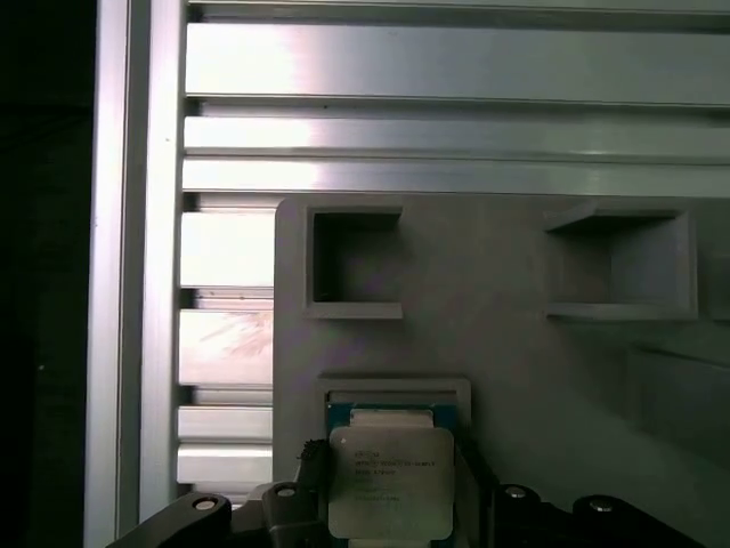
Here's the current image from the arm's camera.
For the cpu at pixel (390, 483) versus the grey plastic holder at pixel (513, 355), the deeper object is the grey plastic holder.
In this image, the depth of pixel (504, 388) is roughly 7.0 inches.
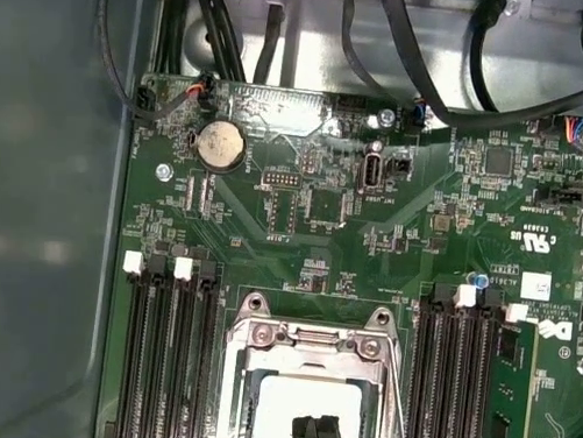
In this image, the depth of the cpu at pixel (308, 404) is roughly 7.4 inches.
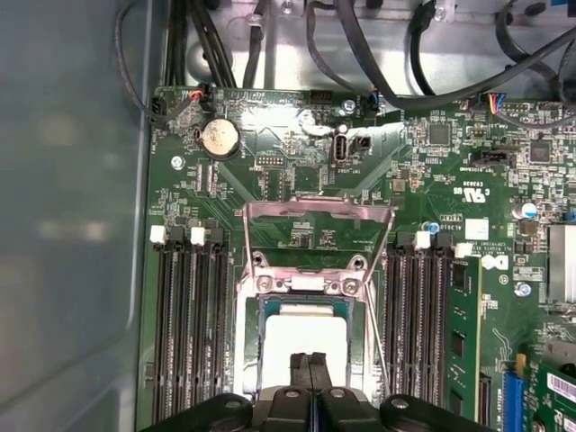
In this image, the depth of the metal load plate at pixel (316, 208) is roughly 7.8 inches.
